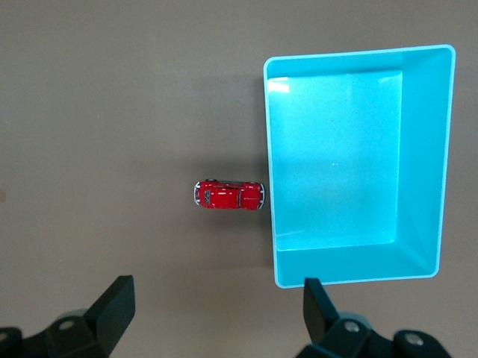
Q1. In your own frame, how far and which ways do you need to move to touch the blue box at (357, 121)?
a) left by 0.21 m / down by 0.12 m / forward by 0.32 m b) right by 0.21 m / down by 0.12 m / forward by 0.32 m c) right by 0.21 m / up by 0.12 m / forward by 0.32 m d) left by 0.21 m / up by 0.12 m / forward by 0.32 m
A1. c

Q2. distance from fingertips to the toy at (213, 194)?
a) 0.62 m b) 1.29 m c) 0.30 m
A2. c

